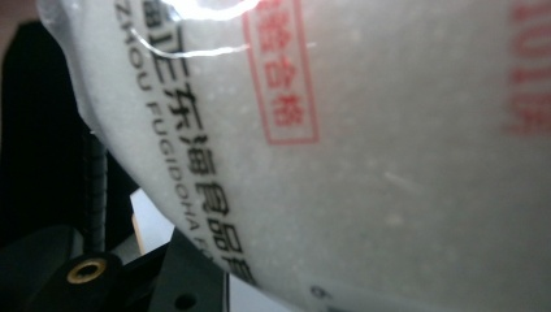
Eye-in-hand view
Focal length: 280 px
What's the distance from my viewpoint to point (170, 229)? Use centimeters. Maybe 30.2 cm.
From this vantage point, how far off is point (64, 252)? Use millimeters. Roughly 210 mm from the viewpoint.
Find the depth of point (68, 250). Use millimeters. It's 212 mm away.
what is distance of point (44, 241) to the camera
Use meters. It's roughly 0.226 m from the lens.
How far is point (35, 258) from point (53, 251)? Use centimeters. I'd say 1.3 cm.
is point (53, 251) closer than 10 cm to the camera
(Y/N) N.
